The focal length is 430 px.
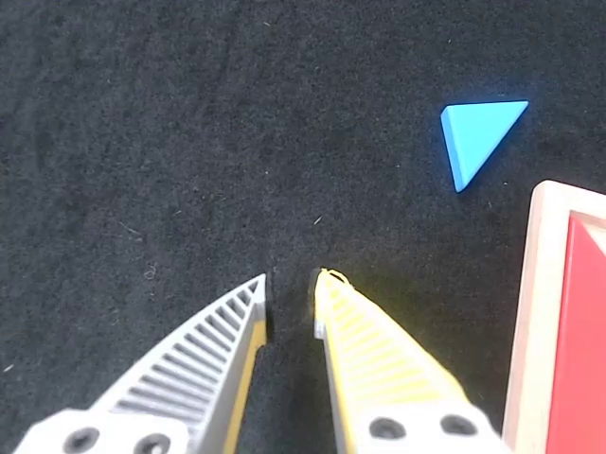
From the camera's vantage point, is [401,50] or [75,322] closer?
[75,322]

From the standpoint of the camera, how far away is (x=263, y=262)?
0.156 meters

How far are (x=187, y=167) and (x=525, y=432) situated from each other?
0.147m

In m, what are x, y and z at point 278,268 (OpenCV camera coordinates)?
(-0.005, 0.017, 0.156)

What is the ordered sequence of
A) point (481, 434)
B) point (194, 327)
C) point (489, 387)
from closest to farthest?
point (481, 434)
point (194, 327)
point (489, 387)

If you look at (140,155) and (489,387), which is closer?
(489,387)

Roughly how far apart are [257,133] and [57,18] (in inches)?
4.00

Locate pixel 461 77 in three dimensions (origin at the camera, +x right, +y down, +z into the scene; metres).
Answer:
(0.070, -0.060, 0.181)

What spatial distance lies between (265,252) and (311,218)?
0.021m

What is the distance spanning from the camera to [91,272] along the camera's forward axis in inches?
6.05

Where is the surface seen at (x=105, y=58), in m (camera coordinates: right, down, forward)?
(-0.078, -0.068, 0.179)

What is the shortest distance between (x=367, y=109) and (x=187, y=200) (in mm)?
81

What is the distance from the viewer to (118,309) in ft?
0.493

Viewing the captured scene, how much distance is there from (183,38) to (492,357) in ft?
0.567

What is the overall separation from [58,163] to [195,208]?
5.6cm

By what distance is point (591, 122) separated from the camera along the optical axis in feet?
0.578

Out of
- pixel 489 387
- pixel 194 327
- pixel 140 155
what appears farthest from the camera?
pixel 140 155

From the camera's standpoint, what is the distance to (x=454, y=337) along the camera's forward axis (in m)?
0.150

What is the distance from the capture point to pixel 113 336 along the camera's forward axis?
0.148m

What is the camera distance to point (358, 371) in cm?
9.3

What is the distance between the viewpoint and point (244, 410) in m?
0.141

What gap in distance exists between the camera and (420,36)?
18.7 cm
